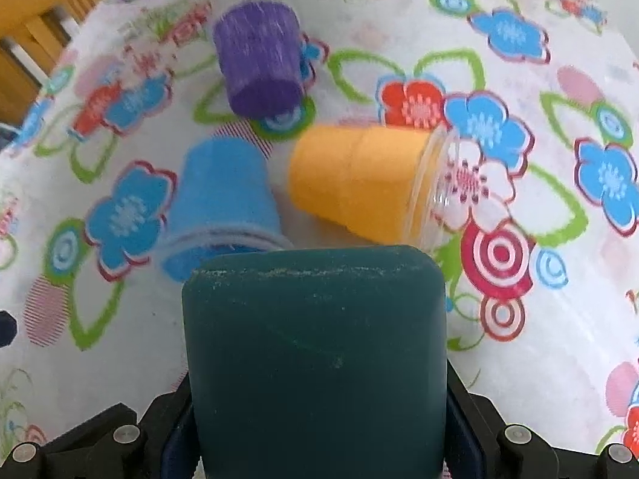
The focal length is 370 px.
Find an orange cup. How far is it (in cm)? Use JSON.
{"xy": [374, 179], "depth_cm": 17.6}
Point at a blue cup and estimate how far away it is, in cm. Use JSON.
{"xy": [223, 210], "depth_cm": 17.0}
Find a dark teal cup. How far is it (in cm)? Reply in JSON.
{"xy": [317, 354], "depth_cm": 7.7}
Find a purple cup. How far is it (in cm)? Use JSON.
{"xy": [257, 38], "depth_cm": 22.0}
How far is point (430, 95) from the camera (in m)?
0.262
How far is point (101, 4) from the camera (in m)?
0.389
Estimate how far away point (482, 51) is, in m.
0.275
